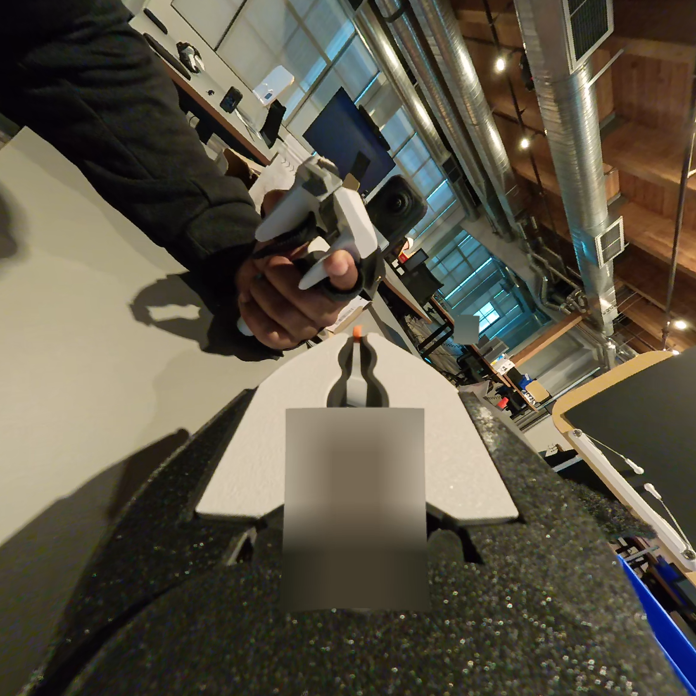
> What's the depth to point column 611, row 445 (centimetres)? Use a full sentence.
Point column 611, row 445 lies at roughly 51.4 cm from the camera.
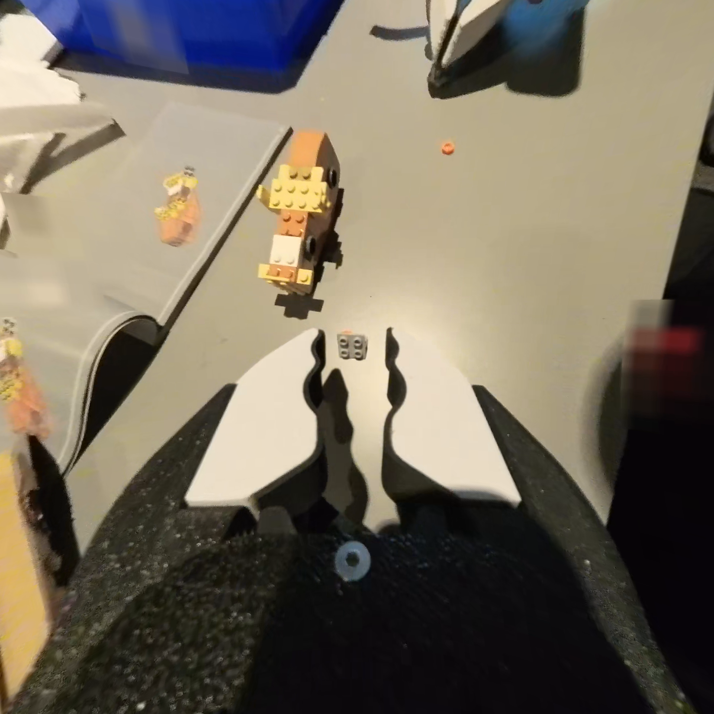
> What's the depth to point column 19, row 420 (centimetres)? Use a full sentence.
Point column 19, row 420 lies at roughly 18.4 cm from the camera.
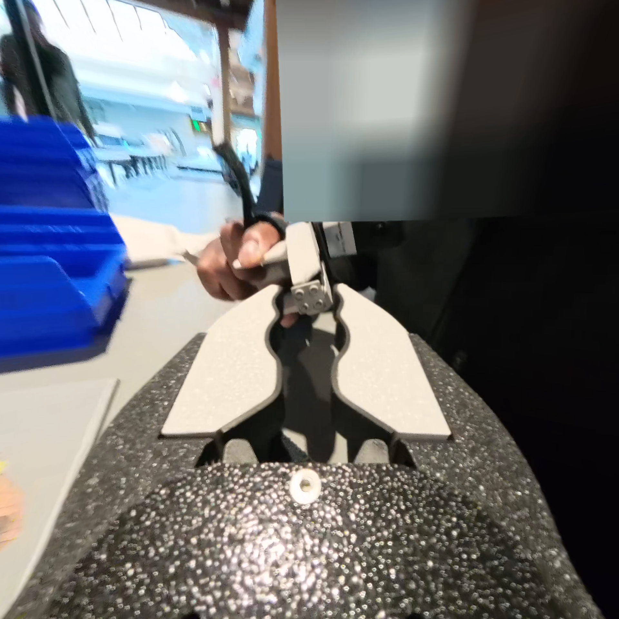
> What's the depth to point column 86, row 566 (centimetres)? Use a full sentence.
Point column 86, row 566 lies at roughly 4.0 cm from the camera.
